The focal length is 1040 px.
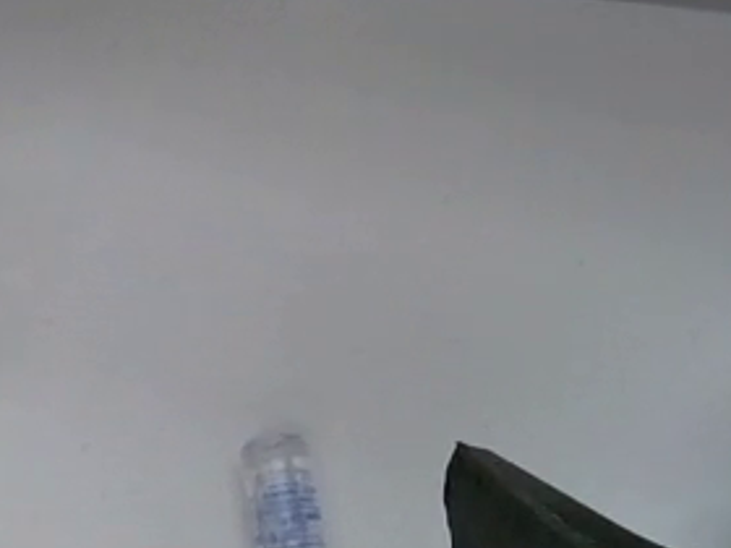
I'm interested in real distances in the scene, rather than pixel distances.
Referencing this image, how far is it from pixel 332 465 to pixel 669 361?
15.9 cm

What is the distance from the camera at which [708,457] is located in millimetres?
467

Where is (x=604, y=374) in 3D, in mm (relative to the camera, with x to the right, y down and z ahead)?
(107, 47, 493)

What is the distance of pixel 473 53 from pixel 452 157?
2.77 inches

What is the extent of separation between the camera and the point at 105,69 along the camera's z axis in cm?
64.1

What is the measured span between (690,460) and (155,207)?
12.01 inches

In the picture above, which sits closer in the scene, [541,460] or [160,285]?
[541,460]

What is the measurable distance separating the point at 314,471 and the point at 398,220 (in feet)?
0.464

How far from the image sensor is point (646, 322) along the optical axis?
1.650 ft

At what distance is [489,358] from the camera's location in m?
0.505

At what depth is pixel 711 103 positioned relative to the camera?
557mm

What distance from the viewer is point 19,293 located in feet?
1.861

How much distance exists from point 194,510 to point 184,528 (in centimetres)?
1.0

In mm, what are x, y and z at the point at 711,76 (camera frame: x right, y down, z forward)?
(171, -98, 564)

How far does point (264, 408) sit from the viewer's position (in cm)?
50.9

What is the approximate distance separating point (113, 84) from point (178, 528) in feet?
0.954

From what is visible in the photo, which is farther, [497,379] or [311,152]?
[311,152]

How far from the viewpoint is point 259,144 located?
591 mm

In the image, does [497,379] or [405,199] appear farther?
[405,199]

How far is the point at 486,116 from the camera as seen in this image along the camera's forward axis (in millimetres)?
576

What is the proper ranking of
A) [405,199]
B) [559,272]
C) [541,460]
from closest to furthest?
[541,460]
[559,272]
[405,199]

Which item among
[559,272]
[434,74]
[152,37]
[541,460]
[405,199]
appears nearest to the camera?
[541,460]

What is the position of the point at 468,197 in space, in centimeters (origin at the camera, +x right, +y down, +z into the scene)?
(5.1, -3.9, 55.2)
